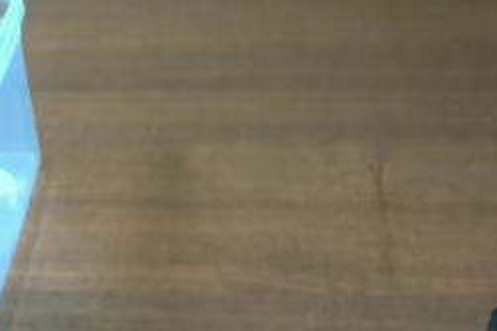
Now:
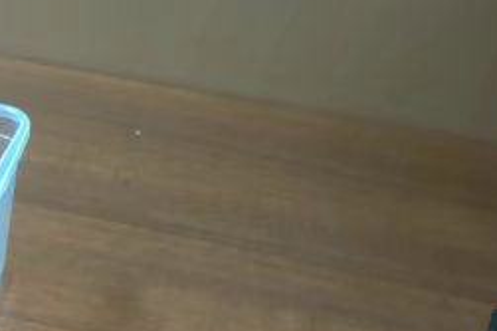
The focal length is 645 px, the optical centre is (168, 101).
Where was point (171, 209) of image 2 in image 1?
[208, 65]
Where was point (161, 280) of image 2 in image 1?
[208, 138]
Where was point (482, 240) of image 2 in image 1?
out of view
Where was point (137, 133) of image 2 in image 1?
out of view
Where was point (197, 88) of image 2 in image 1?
out of view
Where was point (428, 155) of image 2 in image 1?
out of view
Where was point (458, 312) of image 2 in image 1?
out of view
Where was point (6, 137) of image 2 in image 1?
out of view
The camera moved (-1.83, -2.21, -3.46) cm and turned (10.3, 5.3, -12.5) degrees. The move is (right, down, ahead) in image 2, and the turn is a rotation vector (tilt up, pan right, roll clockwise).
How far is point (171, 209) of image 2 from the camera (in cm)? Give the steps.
Match in image 1: (208, 65)
Lens distortion: small
Corrected for the turn = (208, 65) rotated by (-10.3, -5.3, 12.5) degrees = (143, 184)
Disparity in x = 143 − 171 = -28 px
Pixels from centre = 143 − 168 = -25 px
Depth = (focal length × move right − pixels from centre × move ahead) ÷ disparity = (645 × (-1.83) − (-25) × (-3.46)) ÷ (-28) = (-1180.35 − 86.5) ÷ (-28) = -1266.85 ÷ (-28) = 45.2 cm
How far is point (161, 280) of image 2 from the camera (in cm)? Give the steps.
Match in image 1: (208, 138)
Lens distortion: small
Corrected for the turn = (208, 138) rotated by (-10.3, -5.3, 12.5) degrees = (127, 257)
Disparity in x = 127 − 161 = -34 px
Pixels from centre = 127 − 168 = -41 px
Depth = (focal length × move right − pixels from centre × move ahead) ÷ disparity = (645 × (-1.83) − (-41) × (-3.46)) ÷ (-34) = (-1180.35 − 141.86) ÷ (-34) = -1322.21 ÷ (-34) = 38.9 cm
